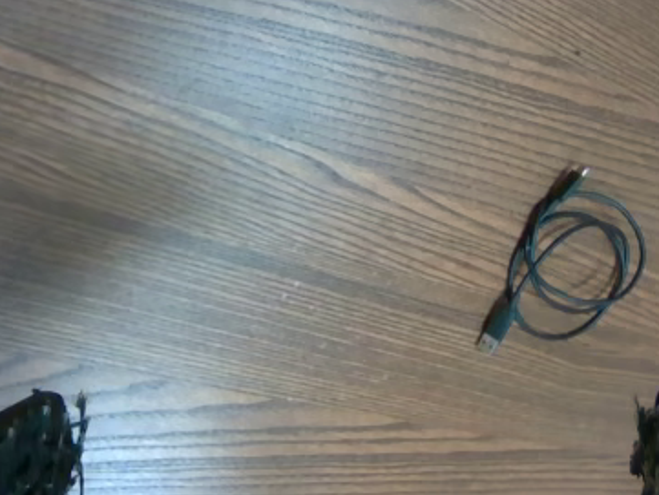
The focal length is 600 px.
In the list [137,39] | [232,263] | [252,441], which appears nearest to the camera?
[137,39]

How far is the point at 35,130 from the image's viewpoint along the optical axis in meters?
0.319

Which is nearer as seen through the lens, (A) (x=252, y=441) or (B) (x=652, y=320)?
(A) (x=252, y=441)

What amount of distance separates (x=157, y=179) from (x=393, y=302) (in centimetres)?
17.4

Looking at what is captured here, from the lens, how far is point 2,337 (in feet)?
1.115

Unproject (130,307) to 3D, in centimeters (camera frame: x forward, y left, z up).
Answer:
(35.7, 11.6, -3.5)

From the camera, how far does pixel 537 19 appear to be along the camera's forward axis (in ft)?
1.284

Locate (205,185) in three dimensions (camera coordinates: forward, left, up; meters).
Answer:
(0.352, 0.072, 0.037)

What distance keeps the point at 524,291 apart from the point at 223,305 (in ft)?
0.730

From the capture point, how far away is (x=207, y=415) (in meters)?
0.388

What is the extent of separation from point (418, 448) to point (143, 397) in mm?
202

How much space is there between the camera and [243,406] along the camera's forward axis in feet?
1.292

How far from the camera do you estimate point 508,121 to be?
1.322 feet

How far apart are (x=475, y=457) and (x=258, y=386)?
190 mm

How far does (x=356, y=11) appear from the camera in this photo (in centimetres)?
35.4

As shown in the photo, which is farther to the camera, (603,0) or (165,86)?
(603,0)

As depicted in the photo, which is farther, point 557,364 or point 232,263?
point 557,364

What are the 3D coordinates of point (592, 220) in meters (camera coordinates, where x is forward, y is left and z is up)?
(0.444, -0.203, 0.021)

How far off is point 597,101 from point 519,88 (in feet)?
0.231

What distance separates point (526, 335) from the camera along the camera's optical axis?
1.480 feet

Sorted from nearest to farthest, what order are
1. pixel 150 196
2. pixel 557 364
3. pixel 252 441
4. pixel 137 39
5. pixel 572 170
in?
pixel 137 39
pixel 150 196
pixel 252 441
pixel 572 170
pixel 557 364

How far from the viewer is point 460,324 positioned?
0.430 metres

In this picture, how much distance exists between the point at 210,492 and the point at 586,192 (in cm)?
34.0
